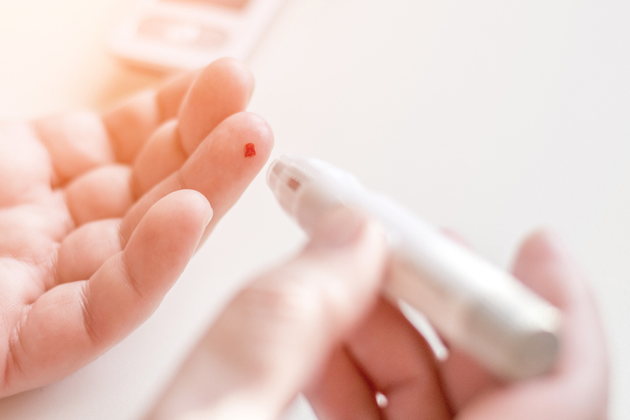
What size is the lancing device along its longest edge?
Roughly 93 mm.
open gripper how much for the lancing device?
Probably around 20 mm.
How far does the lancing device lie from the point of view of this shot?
Depth: 222 mm.
